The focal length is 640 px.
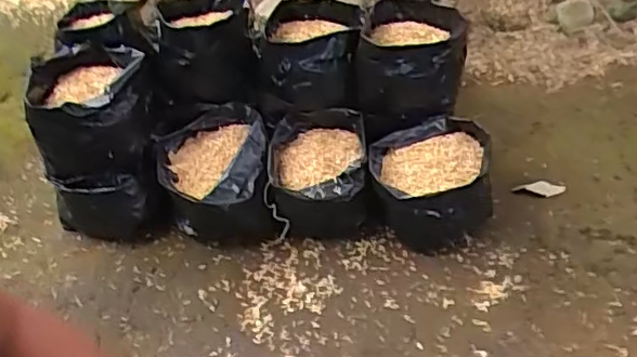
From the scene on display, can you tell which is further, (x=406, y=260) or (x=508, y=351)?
(x=406, y=260)

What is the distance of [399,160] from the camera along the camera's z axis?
0.870m

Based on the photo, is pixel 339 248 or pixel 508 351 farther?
pixel 339 248

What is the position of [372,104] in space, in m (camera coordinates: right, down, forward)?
(0.075, -0.103, 0.887)

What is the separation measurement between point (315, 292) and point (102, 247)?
0.295 metres

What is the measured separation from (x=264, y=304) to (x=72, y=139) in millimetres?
306

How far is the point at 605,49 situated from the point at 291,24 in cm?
60.2

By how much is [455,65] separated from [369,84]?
11.7cm

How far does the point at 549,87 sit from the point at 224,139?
1.954ft

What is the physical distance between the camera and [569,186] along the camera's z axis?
36.31 inches

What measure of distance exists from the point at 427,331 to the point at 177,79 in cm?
49.4

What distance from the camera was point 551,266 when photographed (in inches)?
32.94

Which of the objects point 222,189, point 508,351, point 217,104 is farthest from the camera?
point 217,104

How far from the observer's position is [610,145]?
39.05 inches

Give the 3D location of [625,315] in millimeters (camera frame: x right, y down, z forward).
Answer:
(376, 168, 782)

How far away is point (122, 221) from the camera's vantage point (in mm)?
846

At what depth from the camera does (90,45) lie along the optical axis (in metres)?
0.871

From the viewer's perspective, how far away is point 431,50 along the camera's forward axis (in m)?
0.849

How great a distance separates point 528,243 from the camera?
2.817 ft

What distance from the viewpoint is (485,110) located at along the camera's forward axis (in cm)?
107.0

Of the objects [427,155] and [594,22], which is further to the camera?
[594,22]

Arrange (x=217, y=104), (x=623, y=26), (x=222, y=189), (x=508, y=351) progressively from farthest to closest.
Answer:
(x=623, y=26)
(x=217, y=104)
(x=222, y=189)
(x=508, y=351)

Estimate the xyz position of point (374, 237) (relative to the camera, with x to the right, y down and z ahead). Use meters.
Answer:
(0.076, 0.080, 0.866)
